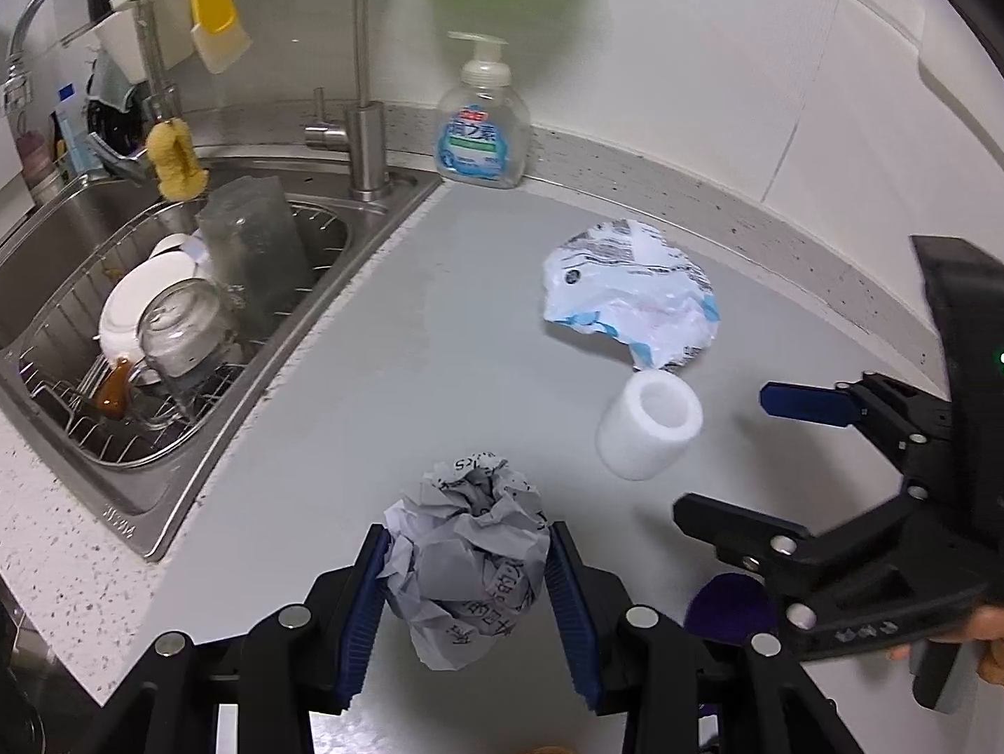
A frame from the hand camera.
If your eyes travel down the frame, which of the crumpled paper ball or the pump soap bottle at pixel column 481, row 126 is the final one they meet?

the crumpled paper ball

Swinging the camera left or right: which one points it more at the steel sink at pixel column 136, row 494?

left

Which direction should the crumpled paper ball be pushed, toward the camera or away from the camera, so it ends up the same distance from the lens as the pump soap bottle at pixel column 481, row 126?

away from the camera

